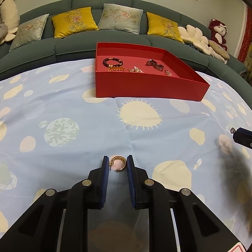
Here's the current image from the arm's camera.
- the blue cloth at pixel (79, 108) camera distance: 176 mm
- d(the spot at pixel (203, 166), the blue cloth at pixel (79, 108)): 204 mm
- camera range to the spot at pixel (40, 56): 577 mm
